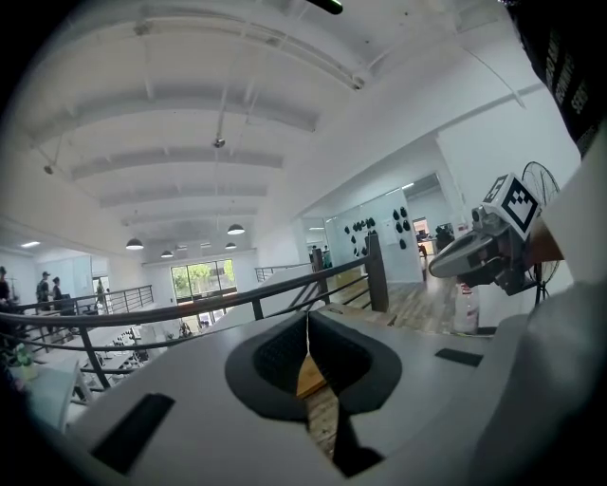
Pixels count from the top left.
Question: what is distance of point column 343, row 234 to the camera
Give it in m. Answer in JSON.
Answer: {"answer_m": 4.66}

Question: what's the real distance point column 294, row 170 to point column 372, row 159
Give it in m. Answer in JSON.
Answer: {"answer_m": 2.00}

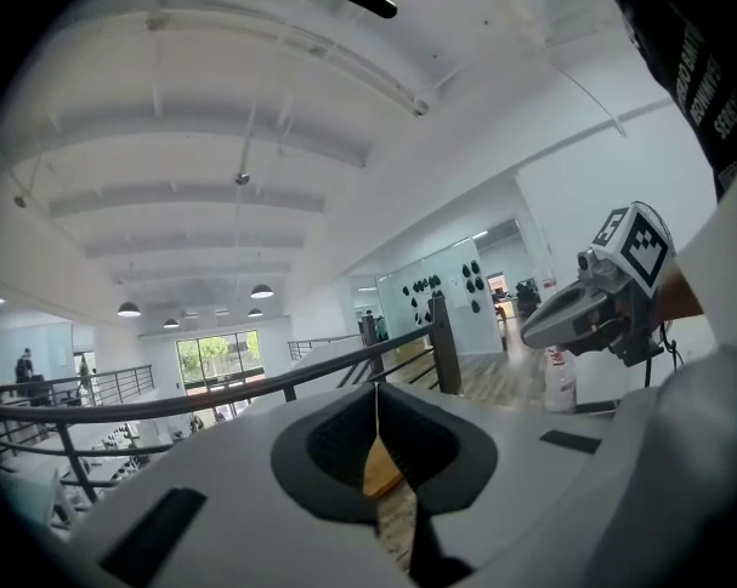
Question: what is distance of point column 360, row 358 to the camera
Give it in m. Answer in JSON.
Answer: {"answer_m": 1.19}

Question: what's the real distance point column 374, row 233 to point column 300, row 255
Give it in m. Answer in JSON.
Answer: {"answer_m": 3.04}

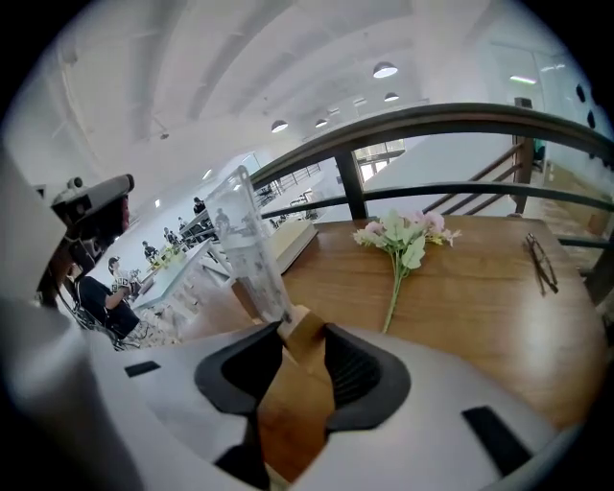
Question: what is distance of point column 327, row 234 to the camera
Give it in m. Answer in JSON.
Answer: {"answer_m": 0.47}

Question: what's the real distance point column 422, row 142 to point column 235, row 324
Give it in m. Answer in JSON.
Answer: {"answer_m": 2.10}

